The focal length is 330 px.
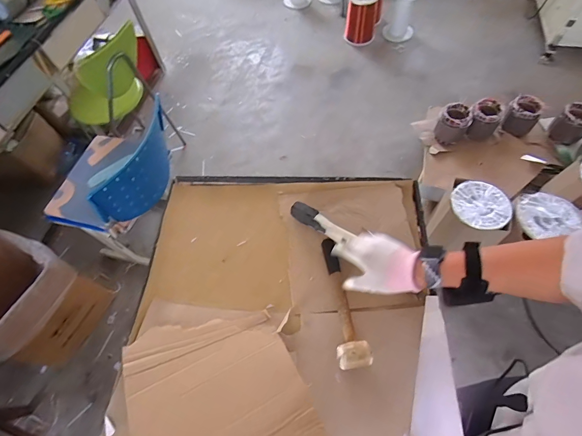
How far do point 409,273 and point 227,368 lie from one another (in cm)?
37.3

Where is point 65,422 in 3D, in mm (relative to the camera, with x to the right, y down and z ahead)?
(-896, 813, 1305)

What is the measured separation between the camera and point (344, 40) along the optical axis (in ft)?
8.132

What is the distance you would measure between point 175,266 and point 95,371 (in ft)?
3.412

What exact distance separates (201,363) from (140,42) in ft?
7.681

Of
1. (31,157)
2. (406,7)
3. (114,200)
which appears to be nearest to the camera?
(114,200)

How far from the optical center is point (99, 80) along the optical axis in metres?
1.347

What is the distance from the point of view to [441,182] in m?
1.725

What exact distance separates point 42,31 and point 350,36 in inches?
76.08

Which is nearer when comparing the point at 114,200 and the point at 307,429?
the point at 307,429

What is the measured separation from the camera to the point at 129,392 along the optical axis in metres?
0.585

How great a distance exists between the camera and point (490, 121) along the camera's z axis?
1.662 m

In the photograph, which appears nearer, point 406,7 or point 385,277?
point 385,277

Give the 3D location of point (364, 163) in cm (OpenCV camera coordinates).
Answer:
(44.0, -32.6, 197.6)

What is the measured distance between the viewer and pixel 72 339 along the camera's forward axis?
1391mm

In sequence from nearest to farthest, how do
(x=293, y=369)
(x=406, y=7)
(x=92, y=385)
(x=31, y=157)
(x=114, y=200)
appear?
1. (x=293, y=369)
2. (x=114, y=200)
3. (x=92, y=385)
4. (x=31, y=157)
5. (x=406, y=7)

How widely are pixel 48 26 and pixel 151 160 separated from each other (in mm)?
817

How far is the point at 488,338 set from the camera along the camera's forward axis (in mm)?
1375

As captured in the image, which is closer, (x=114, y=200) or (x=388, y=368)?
(x=388, y=368)

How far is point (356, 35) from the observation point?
243.4 cm

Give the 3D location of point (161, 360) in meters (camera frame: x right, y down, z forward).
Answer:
(-0.243, 0.267, 0.617)

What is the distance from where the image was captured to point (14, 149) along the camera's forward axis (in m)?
1.718

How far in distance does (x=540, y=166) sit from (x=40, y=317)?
2.176m
